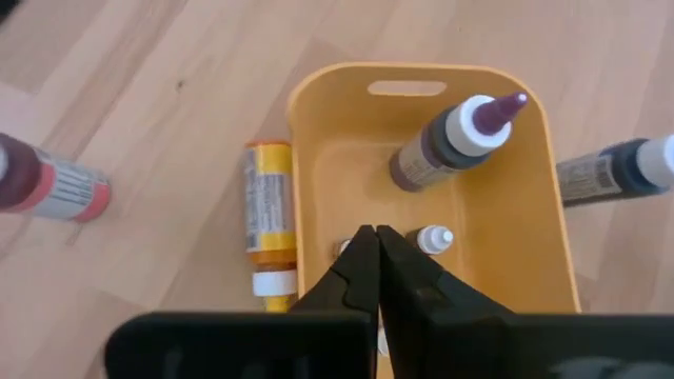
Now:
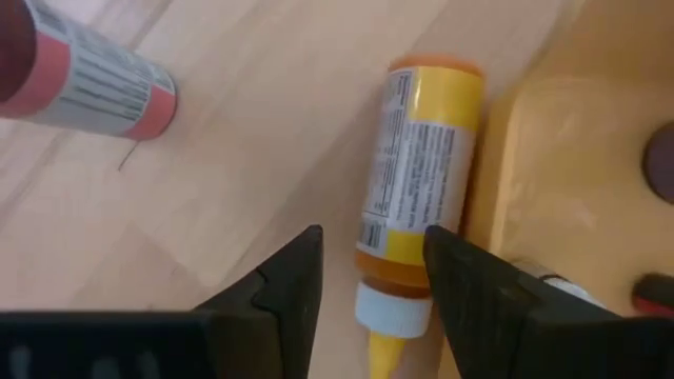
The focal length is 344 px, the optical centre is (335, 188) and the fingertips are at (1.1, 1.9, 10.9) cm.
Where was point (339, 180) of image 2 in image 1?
[228, 219]
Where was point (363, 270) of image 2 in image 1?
[253, 262]
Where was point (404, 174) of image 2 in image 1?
[261, 202]
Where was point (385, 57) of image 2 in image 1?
[244, 142]
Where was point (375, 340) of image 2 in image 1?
[270, 303]
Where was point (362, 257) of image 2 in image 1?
[251, 255]
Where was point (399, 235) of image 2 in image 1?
[266, 235]
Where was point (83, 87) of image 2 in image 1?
[59, 187]
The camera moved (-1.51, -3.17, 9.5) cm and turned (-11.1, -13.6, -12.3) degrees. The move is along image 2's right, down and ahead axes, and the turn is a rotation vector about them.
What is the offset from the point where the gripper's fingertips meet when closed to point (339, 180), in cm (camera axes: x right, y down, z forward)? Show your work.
Same point in image 1: (228, 219)
Lens distortion: small
Without the rotation = (228, 219) rotated by (11.1, 13.6, 12.3) degrees = (315, 138)
Shift in y = 138 − 180 = -42 px
Pixels from centre = 138 − 188 = -50 px
Depth = (focal length × move down − pixels from centre × move ahead) / shift = (344 × (-3.17) − (-50) × 9.5) / (-42) = (-1090.48 − (-475)) / (-42) = -615.48 / (-42) = 14.7 cm
Right of the camera = (x − centre x) × depth / focal length = (339 − 335) × 14.7 / 344 = 0.2 cm
Down from the camera = (y − centre y) × depth / focal length = (180 − 188) × 14.7 / 344 = -0.3 cm
Offset = (right, down, depth) − fingertips = (0.2, -0.3, 14.7) − (1.1, 1.9, 10.9) = (-0.9, -2.2, 3.8) cm
Between the fingers? no
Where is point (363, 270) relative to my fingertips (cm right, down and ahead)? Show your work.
Same point in image 1: (253, 262)
Lens distortion: small
Without the rotation = (253, 262) rotated by (11.1, 13.6, 12.3) degrees = (330, 184)
Shift in y = 184 − 270 = -86 px
Pixels from centre = 184 − 188 = -4 px
Depth = (focal length × move down − pixels from centre × move ahead) / shift = (344 × (-3.17) − (-4) × 9.5) / (-86) = (-1090.48 − (-38)) / (-86) = -1052.48 / (-86) = 12.2 cm
Right of the camera = (x − centre x) × depth / focal length = (363 − 335) × 12.2 / 344 = 1.0 cm
Down from the camera = (y − centre y) × depth / focal length = (270 − 188) × 12.2 / 344 = 2.9 cm
Offset = (right, down, depth) − fingertips = (1.0, 2.9, 12.2) − (1.1, 1.9, 10.9) = (-0.1, 1.0, 1.3) cm
Between the fingers? maybe
